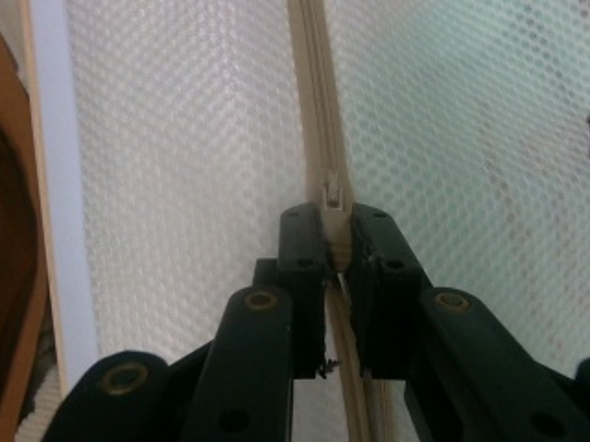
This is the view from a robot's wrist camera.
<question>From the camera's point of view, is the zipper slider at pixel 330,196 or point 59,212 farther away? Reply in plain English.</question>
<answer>From the camera's viewpoint, the farther of point 59,212 and the zipper slider at pixel 330,196 is point 59,212.</answer>
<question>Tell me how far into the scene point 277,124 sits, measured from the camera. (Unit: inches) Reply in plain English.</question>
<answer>Point 277,124 appears at a camera distance of 5.1 in.</answer>
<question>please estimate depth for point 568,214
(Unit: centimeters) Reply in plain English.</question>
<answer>Relative to the camera, point 568,214 sits at a depth of 14.4 cm.</answer>
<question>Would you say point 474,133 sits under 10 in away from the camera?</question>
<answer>Yes.</answer>
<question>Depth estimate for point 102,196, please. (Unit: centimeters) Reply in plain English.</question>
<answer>The camera is separated from point 102,196 by 13.7 cm.</answer>
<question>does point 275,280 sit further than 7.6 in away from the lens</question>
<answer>No.</answer>
